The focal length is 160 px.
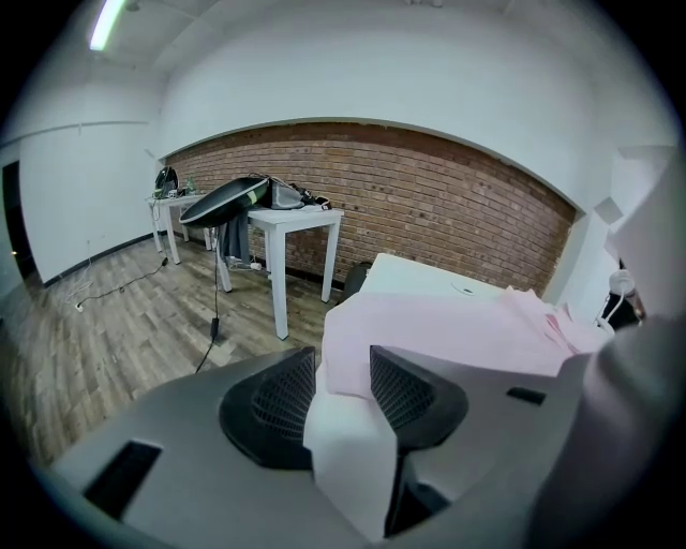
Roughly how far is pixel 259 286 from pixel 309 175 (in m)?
1.042

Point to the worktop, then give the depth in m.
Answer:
(429, 276), 0.313 m

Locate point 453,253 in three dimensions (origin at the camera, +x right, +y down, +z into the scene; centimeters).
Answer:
(86.6, -12.9, 112.9)

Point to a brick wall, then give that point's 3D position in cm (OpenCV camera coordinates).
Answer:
(429, 203), at (61.8, -48.5, 104.6)

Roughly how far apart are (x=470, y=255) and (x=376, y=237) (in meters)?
0.772

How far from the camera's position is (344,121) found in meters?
0.907

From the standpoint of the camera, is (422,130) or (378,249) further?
(378,249)

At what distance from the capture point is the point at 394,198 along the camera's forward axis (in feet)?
3.613

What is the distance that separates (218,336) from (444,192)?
180.7cm

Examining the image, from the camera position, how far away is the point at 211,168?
1386 millimetres

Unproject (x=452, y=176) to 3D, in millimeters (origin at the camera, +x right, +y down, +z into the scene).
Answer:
(769, -662, 922)

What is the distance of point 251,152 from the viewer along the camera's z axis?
1.216 meters

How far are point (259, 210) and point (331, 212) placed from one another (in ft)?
1.364

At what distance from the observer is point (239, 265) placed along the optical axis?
1.590 m

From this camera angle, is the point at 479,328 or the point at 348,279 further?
the point at 348,279

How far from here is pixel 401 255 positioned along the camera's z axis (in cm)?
125.5

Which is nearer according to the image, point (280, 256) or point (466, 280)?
point (466, 280)

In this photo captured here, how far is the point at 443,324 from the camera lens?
18.6cm

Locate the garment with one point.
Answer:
(450,326)

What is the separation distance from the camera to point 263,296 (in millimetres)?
1243
